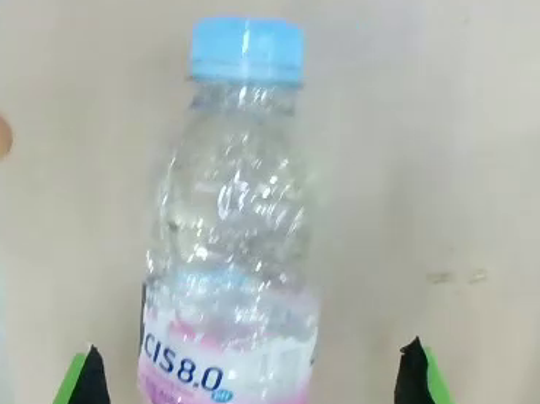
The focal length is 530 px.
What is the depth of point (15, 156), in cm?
19.1
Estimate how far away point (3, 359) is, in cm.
134.8
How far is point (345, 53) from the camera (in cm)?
16.2
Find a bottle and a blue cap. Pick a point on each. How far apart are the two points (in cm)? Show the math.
Bottle: pixel (231, 314), depth ≈ 13.6 cm
Blue cap: pixel (234, 48), depth ≈ 12.9 cm
Difference across the image ≈ 6.8 cm
Depth difference = 13.6 - 12.9 = 0.7 cm
Distance = √(difference across the image² + depth difference²) = √(6.8² + 0.7²) = 6.8 cm
